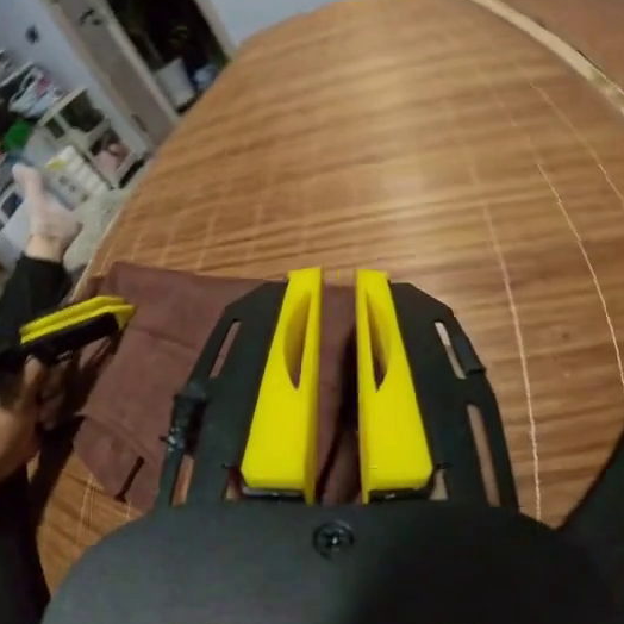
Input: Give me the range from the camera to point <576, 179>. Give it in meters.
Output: 0.238 meters
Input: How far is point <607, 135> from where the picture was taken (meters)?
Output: 0.242 meters
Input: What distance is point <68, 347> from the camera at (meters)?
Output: 0.305 meters
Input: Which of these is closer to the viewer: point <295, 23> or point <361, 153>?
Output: point <361, 153>
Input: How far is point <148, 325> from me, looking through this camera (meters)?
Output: 0.334 meters
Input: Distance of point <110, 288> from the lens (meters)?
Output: 0.397 meters
